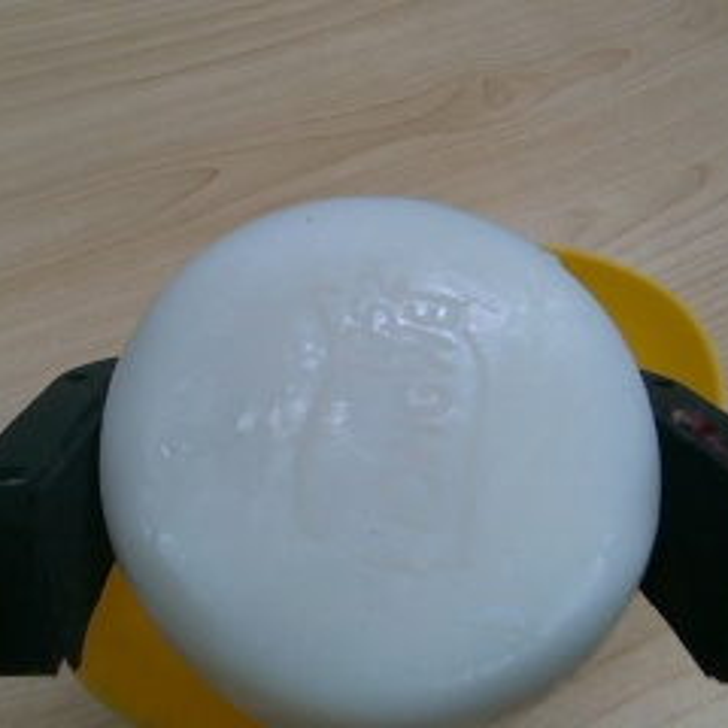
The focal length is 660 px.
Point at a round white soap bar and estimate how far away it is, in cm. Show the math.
Location: (380, 474)
Opposite edges: (104, 462), (656, 462)
Apparent span = 656 - 104 = 552 px
True span ≈ 6.2 cm
Depth = focal length * true span / apparent span = 660 * 6.2 / 552 = 7.4 cm
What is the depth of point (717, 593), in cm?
7.2
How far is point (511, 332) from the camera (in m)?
0.075
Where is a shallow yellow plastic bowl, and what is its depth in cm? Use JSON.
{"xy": [141, 677], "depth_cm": 10.1}
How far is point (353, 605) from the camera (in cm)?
6.5
